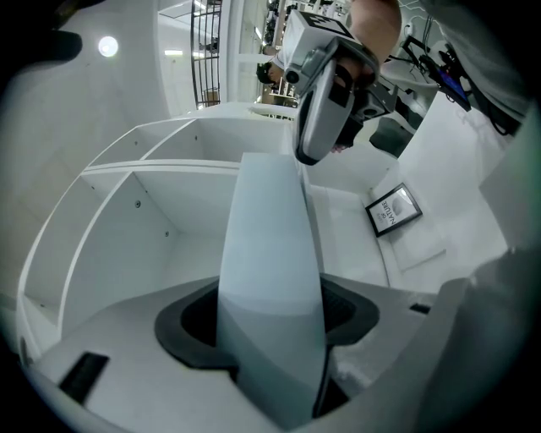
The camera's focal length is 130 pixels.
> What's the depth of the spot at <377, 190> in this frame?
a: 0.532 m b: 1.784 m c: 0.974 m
a
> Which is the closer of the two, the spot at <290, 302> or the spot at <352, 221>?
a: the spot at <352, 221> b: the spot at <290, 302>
b
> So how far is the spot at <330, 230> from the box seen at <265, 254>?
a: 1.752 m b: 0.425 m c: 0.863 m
b
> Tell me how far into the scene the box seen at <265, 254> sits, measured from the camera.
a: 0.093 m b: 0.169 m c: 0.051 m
a
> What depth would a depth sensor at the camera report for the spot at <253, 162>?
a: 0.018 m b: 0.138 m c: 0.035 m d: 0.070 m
b
